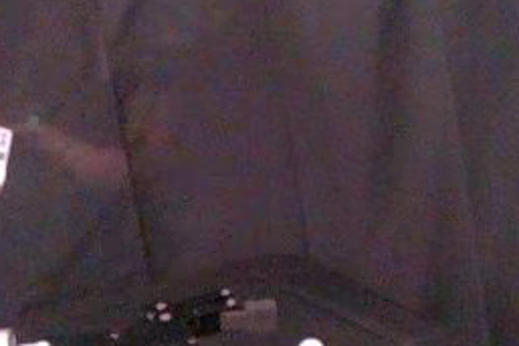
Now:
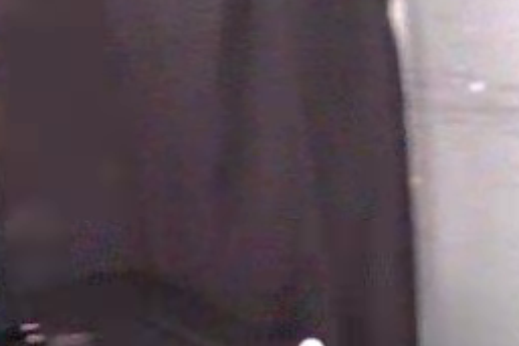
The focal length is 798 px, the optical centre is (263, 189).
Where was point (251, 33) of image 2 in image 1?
[407, 26]
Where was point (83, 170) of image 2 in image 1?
[246, 158]
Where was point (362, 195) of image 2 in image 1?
[514, 184]
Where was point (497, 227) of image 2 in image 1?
out of view
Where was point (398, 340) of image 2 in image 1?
out of view
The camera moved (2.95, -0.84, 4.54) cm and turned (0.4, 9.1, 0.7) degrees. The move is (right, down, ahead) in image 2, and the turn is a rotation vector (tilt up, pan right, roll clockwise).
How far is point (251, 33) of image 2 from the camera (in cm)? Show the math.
Match in image 1: (407, 26)
Lens distortion: small
Corrected for the turn = (407, 26) rotated by (-0.4, -9.1, -0.7) degrees = (277, 33)
Parallax in x = 277 - 251 = 26 px
Pixels from centre = 277 - 263 = 14 px
Depth = (focal length * move right - pixels from centre * move ahead) / parallax = (798 * 2.95 - 14 * 4.54) / 26 = (2354.1 - 63.56) / 26 = 2290.54 / 26 = 88.1 cm
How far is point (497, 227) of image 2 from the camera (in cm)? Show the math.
Match in image 1: out of view, so can't triangulate
Estimated depth: about 85.5 cm
